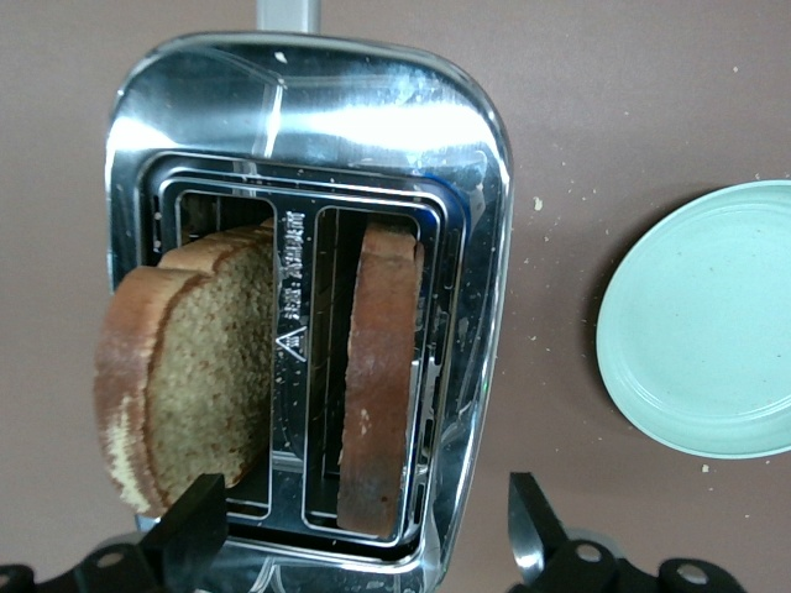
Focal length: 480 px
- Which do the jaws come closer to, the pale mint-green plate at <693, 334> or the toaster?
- The toaster
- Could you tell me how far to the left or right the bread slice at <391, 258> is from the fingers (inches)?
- 0.3 inches right
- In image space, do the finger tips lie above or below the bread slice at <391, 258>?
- Below
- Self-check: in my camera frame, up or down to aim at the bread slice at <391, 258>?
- Up
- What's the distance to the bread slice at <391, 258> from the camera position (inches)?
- 6.2 inches
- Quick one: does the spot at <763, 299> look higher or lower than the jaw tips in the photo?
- Higher
